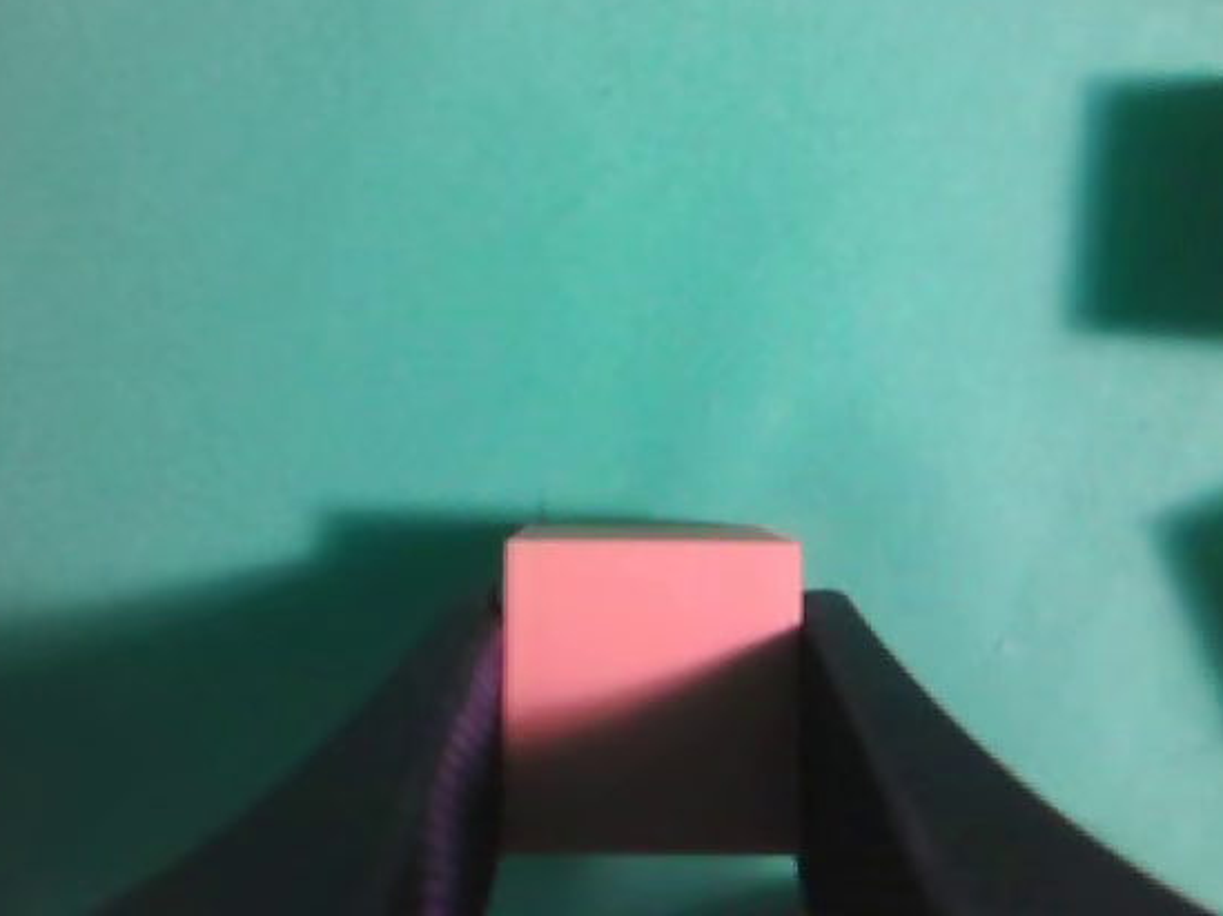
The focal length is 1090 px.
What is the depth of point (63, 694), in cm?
14.6
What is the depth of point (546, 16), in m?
0.14
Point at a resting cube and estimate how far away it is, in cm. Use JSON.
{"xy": [651, 638], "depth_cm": 10.9}
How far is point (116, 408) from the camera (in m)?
0.15
